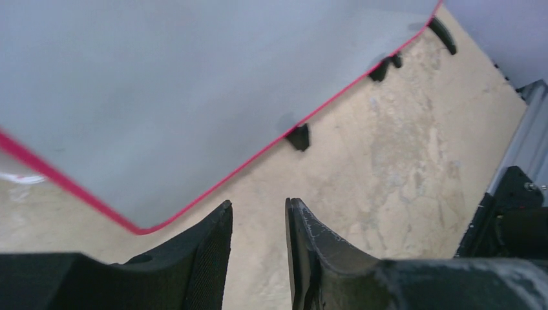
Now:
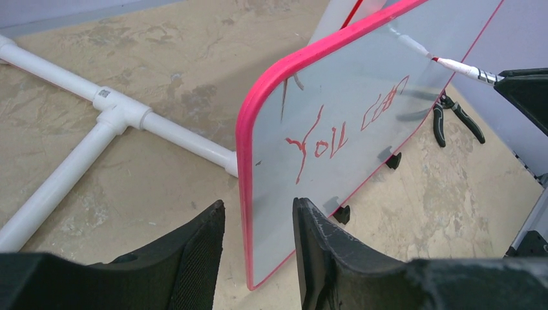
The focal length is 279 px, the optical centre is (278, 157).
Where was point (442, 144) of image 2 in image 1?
[399, 64]
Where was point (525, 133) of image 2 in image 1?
[510, 31]
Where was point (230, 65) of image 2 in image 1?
out of view
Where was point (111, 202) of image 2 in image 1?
out of view
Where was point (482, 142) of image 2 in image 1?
[453, 52]
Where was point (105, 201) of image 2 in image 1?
out of view
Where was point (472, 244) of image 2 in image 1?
[439, 201]
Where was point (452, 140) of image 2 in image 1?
[412, 55]
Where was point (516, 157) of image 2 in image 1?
[495, 67]
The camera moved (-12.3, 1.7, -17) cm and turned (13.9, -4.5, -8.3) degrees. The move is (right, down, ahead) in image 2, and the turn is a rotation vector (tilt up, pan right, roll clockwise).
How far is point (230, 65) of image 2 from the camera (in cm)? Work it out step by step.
In image 1: out of view, so can't triangulate
Estimated depth ≈ 47.1 cm
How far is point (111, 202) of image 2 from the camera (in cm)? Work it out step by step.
In image 1: out of view, so can't triangulate
Estimated depth ≈ 33.5 cm
